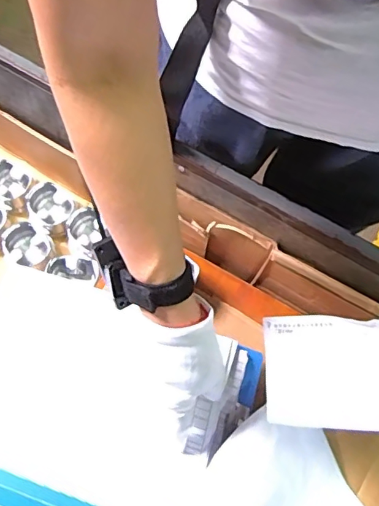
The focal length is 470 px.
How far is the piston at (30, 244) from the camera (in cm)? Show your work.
Opposite edges: (1, 244), (53, 244)
True span ≈ 8.1 cm
Apparent span = 53 − 1 = 52 px
Depth = focal length × true span ÷ apparent span = 470 × 8.1 ÷ 52 = 73.2 cm
